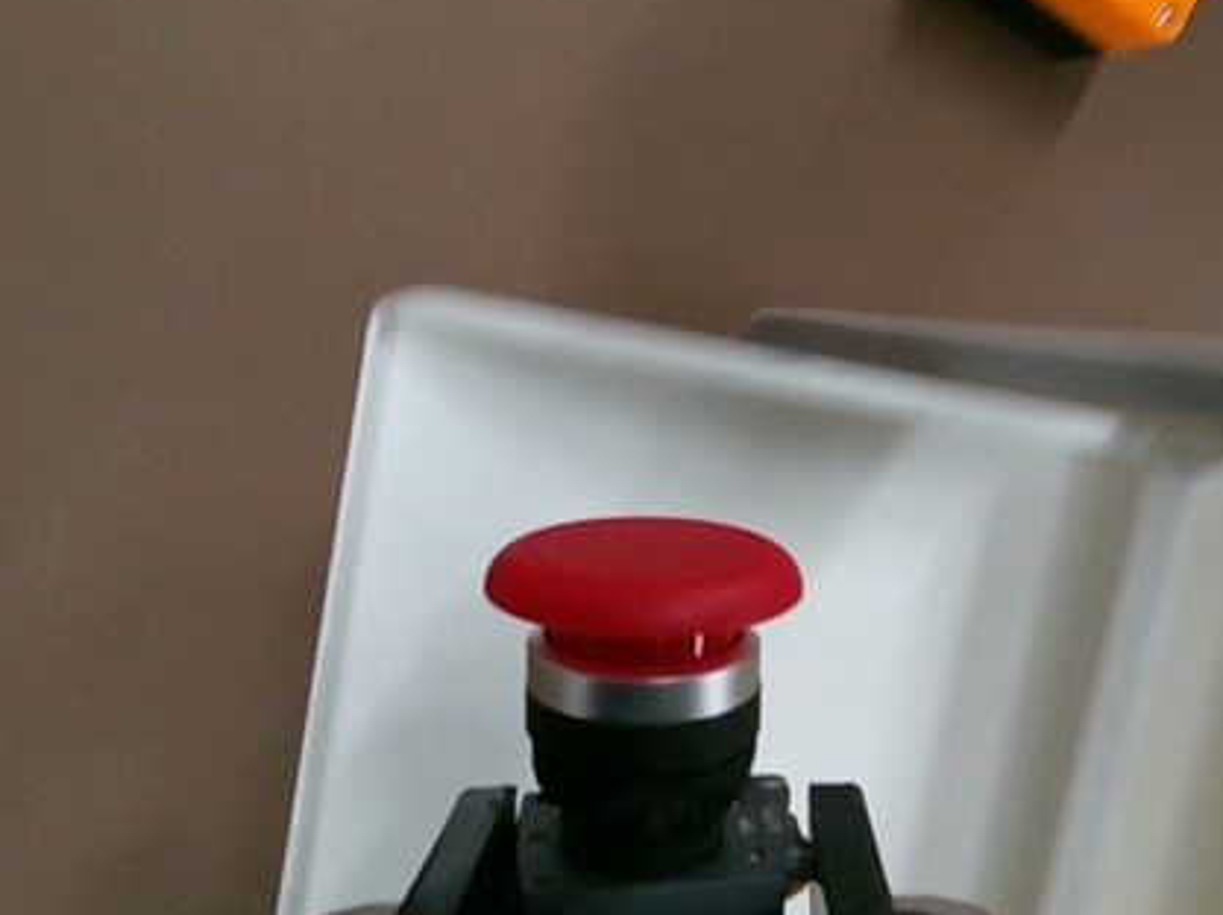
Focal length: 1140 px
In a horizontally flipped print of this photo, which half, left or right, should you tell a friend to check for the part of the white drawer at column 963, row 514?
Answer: left
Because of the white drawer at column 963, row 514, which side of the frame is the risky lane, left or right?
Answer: right
